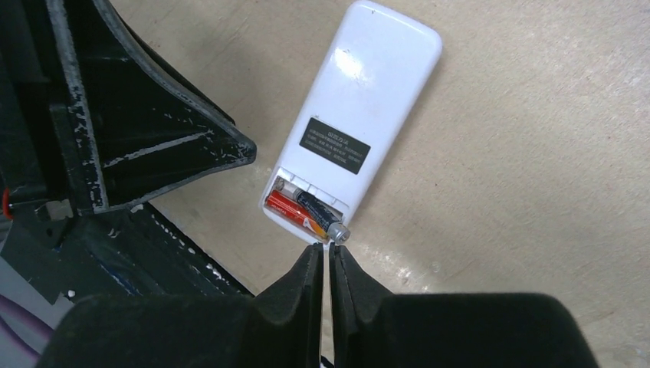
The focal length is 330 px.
**Question:** The black label: how wide? Roughly is fine.
**Answer:** 17 mm

**Question:** The black label at pixel (330, 143) to the red battery at pixel (278, 202), how far? Roughly is fine.
**Answer:** 49 mm

**Question:** Tell me how far into the scene the black label sits, measured from the camera. Roughly is fine.
**Answer:** 182 mm

**Question:** Guess how far the red battery is from the lens. Roughly is fine.
**Answer:** 201 mm

